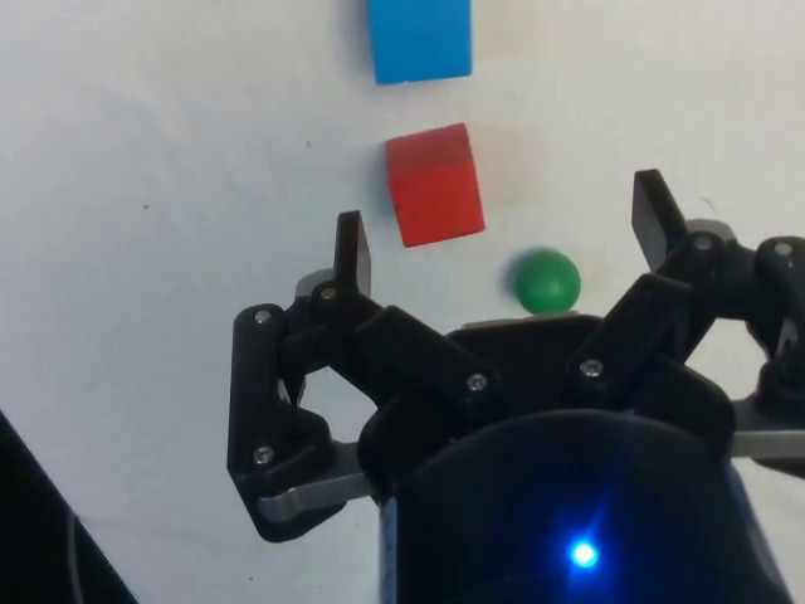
Prompt: If you scanned the image starting at its right edge, which would you reach last, the blue cube located at column 420, row 37 or the green ball located at column 546, row 282?
Response: The blue cube.

Prompt: Quick one: tapping the blue cube located at column 420, row 37 to move it farther from the green ball located at column 546, row 282. right or left side, as seen in the image?
Response: Right.

Prompt: Which of the red cube located at column 432, row 166 or the blue cube located at column 420, row 37 survives longer if the picture is cropped downward from its top?
Response: The red cube.

Prompt: Measuring distance in pixels from the image's bottom edge, which of the blue cube located at column 420, row 37 or the red cube located at column 432, row 166 is farther?
Response: The blue cube.

